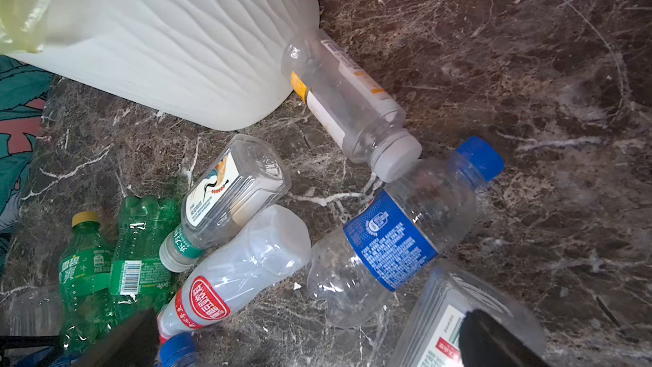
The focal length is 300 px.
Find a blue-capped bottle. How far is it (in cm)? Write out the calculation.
Pixel: (420, 216)
Endpoints: (321, 298), (496, 152)
Apparent size = sqrt((496 - 321)**2 + (298 - 152)**2) = 228 px
Real size ~ 15.0 cm
Distance = focal length * real size / apparent size = 300 * 15.0 / 228 = 19.7 cm
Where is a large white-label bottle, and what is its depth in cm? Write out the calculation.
Pixel: (347, 101)
Endpoints: (325, 128), (375, 81)
Apparent size = sqrt((375 - 325)**2 + (128 - 81)**2) = 69 px
Real size ~ 5.4 cm
Distance = focal length * real size / apparent size = 300 * 5.4 / 69 = 23.5 cm
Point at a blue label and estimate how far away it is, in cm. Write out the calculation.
Pixel: (389, 244)
Endpoints: (364, 262), (411, 221)
Apparent size = sqrt((411 - 364)**2 + (262 - 221)**2) = 62 px
Real size ~ 4.1 cm
Distance = focal length * real size / apparent size = 300 * 4.1 / 62 = 19.8 cm
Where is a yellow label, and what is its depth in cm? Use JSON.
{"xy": [299, 85], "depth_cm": 28.0}
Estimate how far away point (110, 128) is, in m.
0.507
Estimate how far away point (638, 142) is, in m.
0.198
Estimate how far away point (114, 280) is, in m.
0.318
